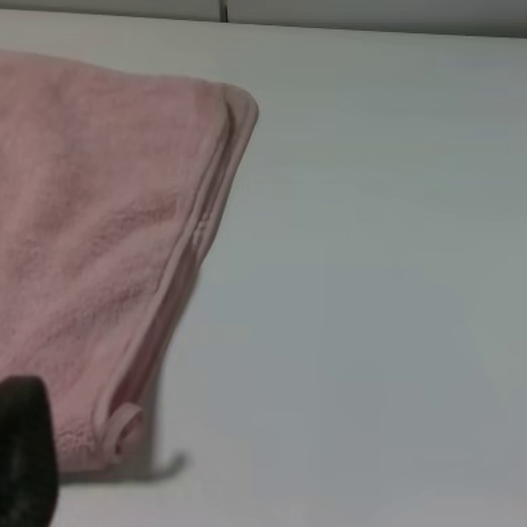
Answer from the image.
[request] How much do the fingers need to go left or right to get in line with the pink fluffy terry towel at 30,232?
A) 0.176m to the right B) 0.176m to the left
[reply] B)
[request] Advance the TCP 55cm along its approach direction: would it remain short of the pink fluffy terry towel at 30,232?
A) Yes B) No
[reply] B)
